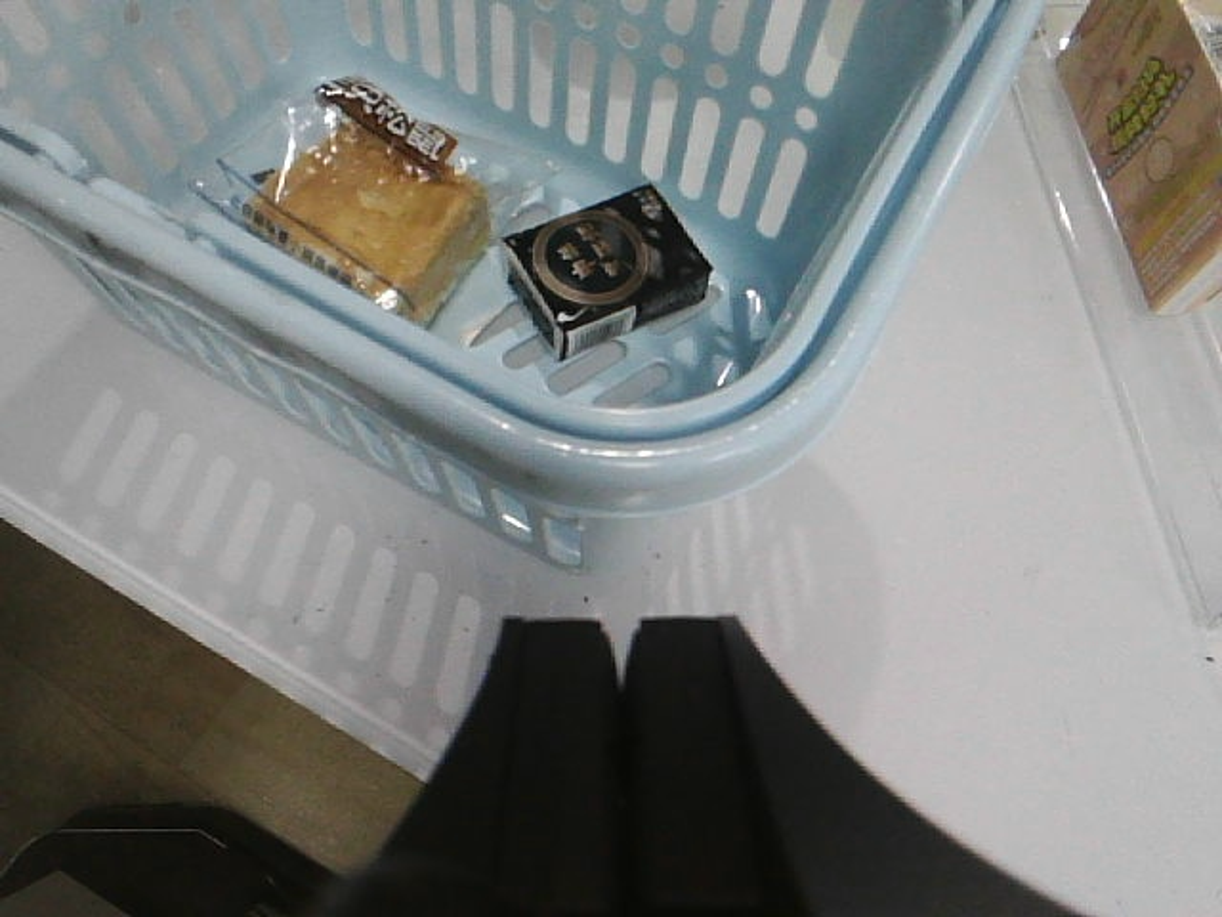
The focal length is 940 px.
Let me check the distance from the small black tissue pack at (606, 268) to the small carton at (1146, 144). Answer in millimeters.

Around 250 mm

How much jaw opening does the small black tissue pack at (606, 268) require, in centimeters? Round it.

Around 8 cm

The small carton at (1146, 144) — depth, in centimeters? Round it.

Around 42 cm

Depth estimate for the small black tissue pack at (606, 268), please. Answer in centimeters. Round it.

Around 40 cm

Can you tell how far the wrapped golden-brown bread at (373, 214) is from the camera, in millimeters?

Around 374 mm

